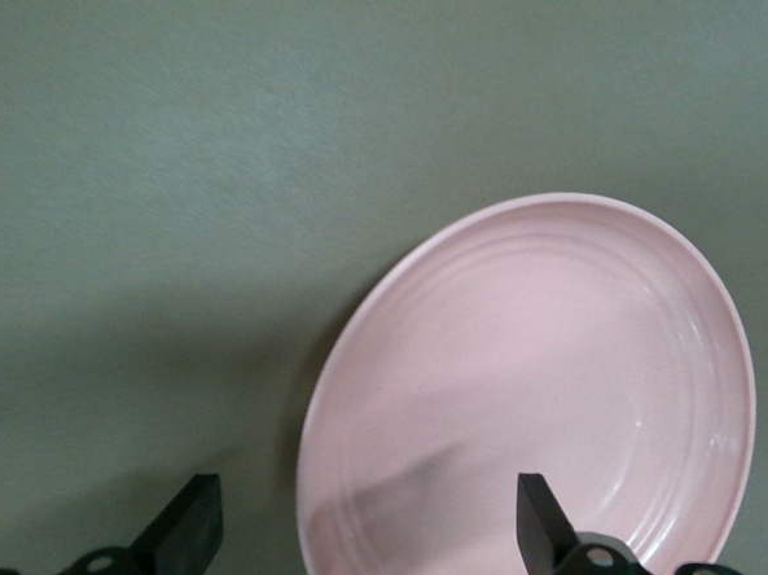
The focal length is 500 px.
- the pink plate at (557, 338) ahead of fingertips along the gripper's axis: 0.04 meters
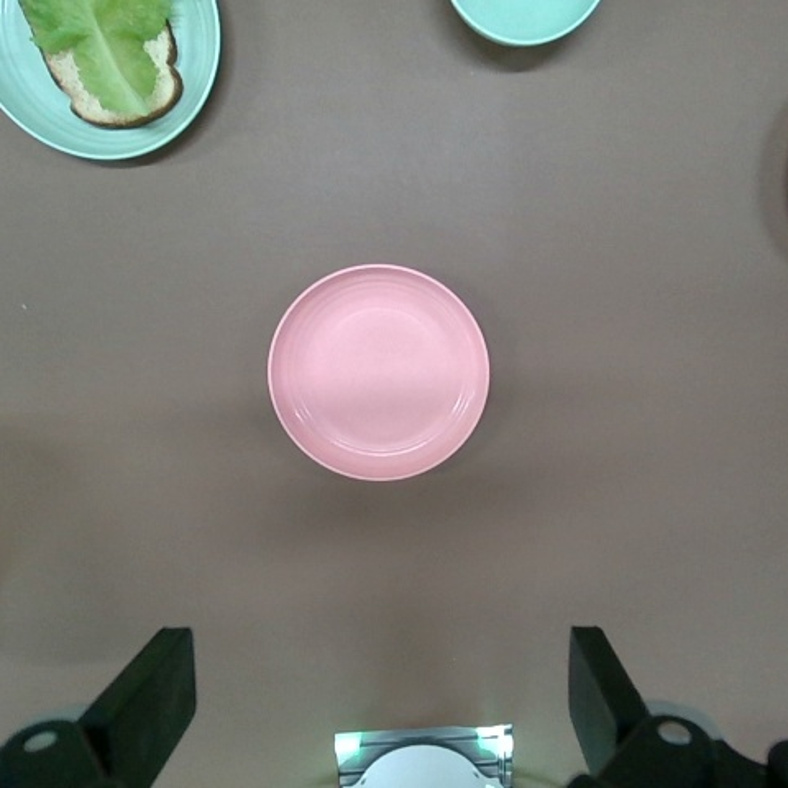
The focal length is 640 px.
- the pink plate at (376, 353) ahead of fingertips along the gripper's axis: 0.43 meters
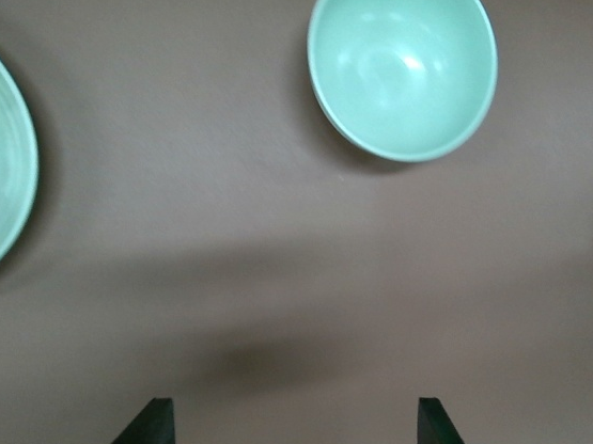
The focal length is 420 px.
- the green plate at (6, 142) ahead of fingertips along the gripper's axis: 0.11 meters
